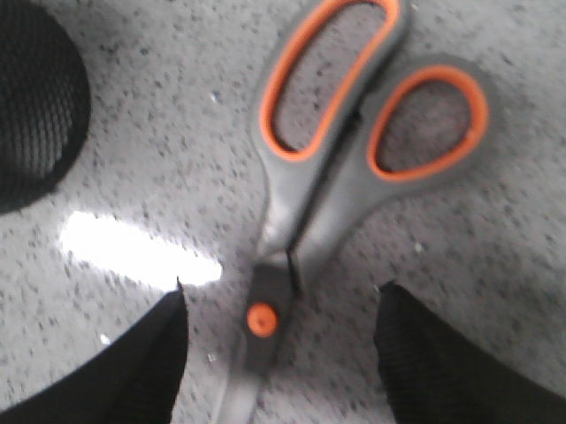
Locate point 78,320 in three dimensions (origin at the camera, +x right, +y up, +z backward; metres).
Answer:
(-0.074, -0.042, -0.156)

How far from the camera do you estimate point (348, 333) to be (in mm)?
154

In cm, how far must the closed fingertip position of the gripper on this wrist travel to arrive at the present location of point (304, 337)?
4.0

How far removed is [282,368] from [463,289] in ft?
0.228

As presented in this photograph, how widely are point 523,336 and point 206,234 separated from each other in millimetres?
116

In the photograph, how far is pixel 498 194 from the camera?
15.3 cm

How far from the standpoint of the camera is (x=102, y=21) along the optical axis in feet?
0.518

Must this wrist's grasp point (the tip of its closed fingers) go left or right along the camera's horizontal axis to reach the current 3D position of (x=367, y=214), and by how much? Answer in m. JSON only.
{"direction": "right", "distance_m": 0.027}

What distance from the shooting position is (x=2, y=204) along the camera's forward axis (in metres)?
0.154

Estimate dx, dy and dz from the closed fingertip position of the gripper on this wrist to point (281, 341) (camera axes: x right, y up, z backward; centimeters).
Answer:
(-0.2, -1.7, -3.6)

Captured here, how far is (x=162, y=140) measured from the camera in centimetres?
15.7

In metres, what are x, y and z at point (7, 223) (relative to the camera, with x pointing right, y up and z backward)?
(-0.101, -0.007, -0.158)

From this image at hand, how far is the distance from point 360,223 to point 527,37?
88 mm

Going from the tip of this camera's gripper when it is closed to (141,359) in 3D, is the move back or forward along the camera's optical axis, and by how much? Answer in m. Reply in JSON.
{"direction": "back", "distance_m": 0.037}

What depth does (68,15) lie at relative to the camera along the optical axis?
0.520ft

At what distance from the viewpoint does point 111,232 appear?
0.156 meters

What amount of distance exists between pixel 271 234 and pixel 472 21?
0.104 meters

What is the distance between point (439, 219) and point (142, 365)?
0.365 ft

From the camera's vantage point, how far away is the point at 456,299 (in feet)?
0.501

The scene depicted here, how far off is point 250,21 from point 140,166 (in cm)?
6.5

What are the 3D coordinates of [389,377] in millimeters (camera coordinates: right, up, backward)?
(25, -43, -107)

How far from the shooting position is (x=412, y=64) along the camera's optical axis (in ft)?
0.470
